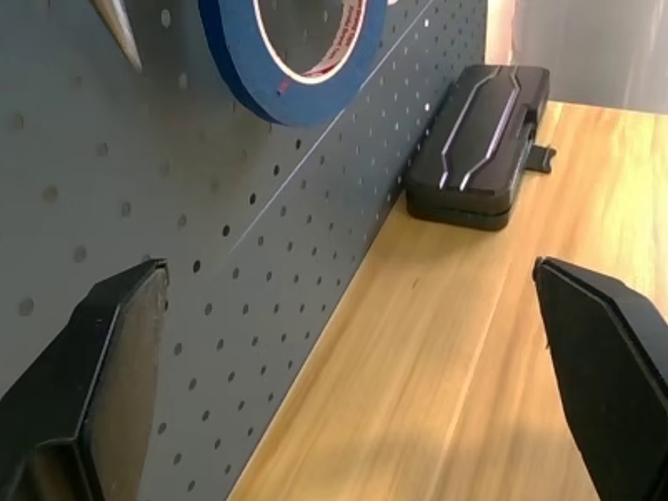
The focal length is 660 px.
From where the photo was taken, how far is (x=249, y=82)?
0.825 ft

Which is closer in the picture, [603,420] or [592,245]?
[603,420]

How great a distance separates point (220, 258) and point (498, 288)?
247 mm

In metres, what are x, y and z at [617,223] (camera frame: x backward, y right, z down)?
(-0.539, 0.231, -0.022)

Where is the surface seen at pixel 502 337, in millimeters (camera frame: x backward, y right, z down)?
(-444, 113, 58)

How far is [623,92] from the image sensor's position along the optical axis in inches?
49.94

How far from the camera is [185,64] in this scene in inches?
10.16

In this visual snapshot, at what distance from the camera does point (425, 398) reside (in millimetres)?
409

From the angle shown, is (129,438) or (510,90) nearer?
(129,438)

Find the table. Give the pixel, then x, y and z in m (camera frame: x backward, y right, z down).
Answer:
(468, 363), at (-0.428, 0.088, 0.074)

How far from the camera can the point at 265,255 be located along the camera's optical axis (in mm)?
349

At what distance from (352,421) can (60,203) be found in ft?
0.80

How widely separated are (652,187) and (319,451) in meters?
0.39

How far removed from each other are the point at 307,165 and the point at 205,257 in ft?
0.36

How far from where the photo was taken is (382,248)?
0.52 meters

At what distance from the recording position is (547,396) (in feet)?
1.32

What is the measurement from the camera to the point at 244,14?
0.24 meters

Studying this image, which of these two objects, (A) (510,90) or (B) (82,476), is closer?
(B) (82,476)
